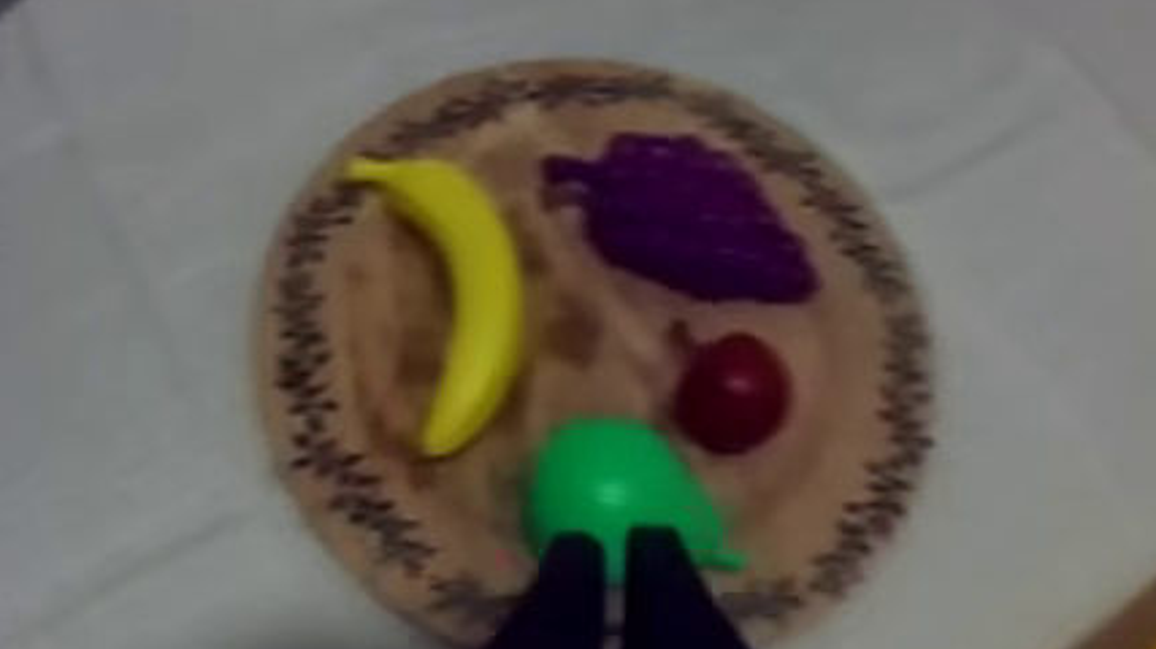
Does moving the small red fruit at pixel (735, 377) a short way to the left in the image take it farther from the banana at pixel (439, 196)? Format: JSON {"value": "no"}
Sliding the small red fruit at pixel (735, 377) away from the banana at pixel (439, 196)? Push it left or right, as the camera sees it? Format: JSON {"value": "right"}
